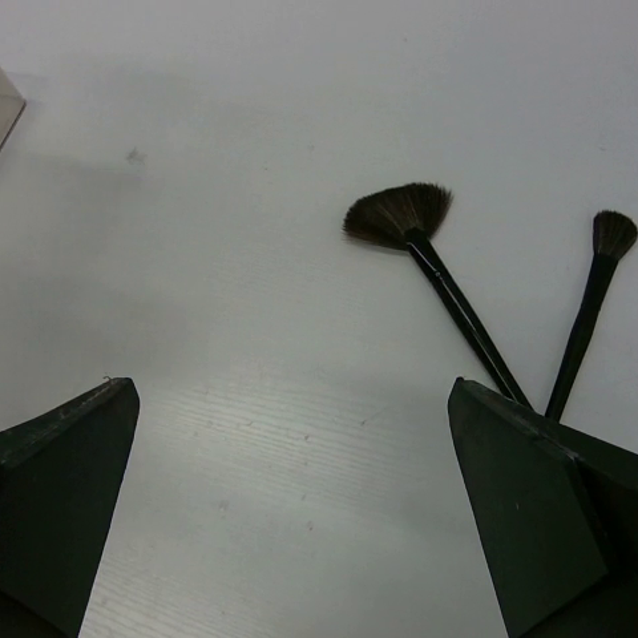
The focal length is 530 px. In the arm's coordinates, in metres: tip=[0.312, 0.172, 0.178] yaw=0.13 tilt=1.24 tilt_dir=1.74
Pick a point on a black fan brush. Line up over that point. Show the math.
Black fan brush: at (427, 251)
Going straight down, the gripper lands at: (322, 462)
Gap right in the picture ~ 0.072 m
Gap up in the picture ~ 0.133 m
Picture right, in the arm's axes = (cos(yaw), sin(yaw)) = (cos(0.13), sin(0.13)) = (0.992, 0.130)
Picture up, in the arm's axes = (-sin(yaw), cos(yaw)) = (-0.130, 0.992)
Move = gap right * picture right + gap up * picture up = 0.072 * (0.992, 0.130) + 0.133 * (-0.130, 0.992) = (0.054, 0.141) m
Target = tip + move = (0.312, 0.172) + (0.054, 0.141) = (0.366, 0.313) m
Length of the move = sqrt(0.054**2 + 0.141**2) = 0.151 m
Already lined up (within 0.02 m)? 0.151 >= 0.02, so no
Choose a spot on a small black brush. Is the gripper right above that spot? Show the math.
Small black brush: at (593, 298)
Going straight down, the gripper lands at: (322, 462)
Gap right in the picture ~ 0.174 m
Gap up in the picture ~ 0.097 m
Picture right, in the arm's axes = (cos(yaw), sin(yaw)) = (cos(0.13), sin(0.13)) = (0.992, 0.130)
Picture up, in the arm's axes = (-sin(yaw), cos(yaw)) = (-0.130, 0.992)
Move = gap right * picture right + gap up * picture up = 0.174 * (0.992, 0.130) + 0.097 * (-0.130, 0.992) = (0.160, 0.119) m
Target = tip + move = (0.312, 0.172) + (0.160, 0.119) = (0.472, 0.291) m
Length of the move = sqrt(0.160**2 + 0.119**2) = 0.199 m
Lined up (within 0.02 m)? 0.199 >= 0.02, so no
